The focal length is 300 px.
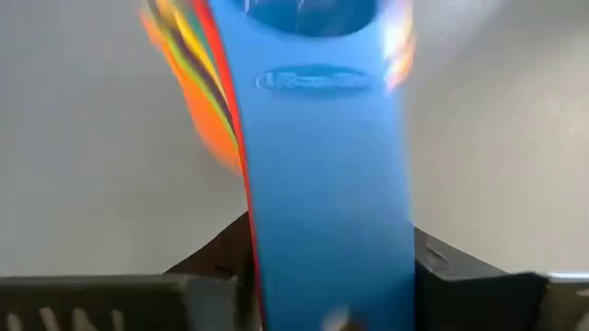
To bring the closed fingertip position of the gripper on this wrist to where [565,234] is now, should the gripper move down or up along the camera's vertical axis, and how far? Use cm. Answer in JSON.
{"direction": "down", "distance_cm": 2.4}

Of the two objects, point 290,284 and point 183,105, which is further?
point 183,105

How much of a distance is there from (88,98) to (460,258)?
0.193 meters

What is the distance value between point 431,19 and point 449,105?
69 millimetres

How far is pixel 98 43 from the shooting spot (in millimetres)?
178

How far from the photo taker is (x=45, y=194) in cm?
15.1

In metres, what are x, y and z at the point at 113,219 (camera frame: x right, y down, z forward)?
(-0.092, 0.027, 0.152)

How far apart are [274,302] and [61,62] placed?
0.192 m

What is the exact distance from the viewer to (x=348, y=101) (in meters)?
0.061

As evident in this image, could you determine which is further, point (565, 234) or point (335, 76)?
point (565, 234)

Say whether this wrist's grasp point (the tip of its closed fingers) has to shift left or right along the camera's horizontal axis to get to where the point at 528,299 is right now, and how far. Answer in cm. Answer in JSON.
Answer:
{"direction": "right", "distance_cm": 1.9}

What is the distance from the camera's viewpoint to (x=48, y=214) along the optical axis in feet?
0.489

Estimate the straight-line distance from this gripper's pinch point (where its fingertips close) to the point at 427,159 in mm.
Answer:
107

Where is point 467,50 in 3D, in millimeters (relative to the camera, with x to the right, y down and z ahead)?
(124, -83, 213)

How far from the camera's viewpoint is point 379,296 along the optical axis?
0.064m

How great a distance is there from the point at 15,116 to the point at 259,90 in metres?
0.175

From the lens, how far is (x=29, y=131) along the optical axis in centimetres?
15.9

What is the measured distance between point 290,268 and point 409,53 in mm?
191

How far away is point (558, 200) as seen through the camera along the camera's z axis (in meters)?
0.189

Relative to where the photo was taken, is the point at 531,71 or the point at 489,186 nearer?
the point at 489,186

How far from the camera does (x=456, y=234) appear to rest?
6.83 inches

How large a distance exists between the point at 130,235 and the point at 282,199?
12.4 centimetres

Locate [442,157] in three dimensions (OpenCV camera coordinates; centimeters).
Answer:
(9.2, -0.5, 18.6)

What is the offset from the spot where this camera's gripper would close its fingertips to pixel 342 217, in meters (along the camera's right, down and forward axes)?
(0.000, -0.008, -0.046)

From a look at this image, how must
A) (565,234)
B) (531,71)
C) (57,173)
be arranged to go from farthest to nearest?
(531,71) > (565,234) > (57,173)

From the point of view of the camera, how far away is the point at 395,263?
0.209 feet

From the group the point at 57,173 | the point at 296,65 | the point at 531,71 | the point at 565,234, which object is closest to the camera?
the point at 296,65
